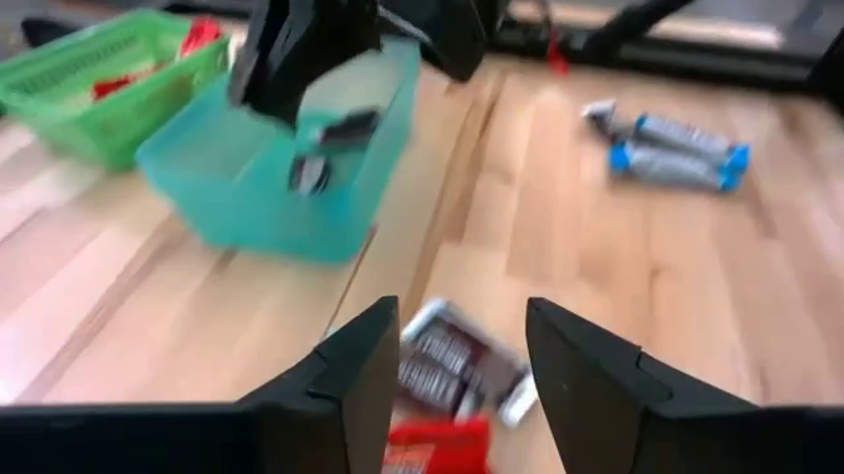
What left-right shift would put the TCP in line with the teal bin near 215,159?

Roughly 15.6 centimetres left.

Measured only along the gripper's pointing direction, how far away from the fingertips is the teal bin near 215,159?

Close to 19.8 centimetres.

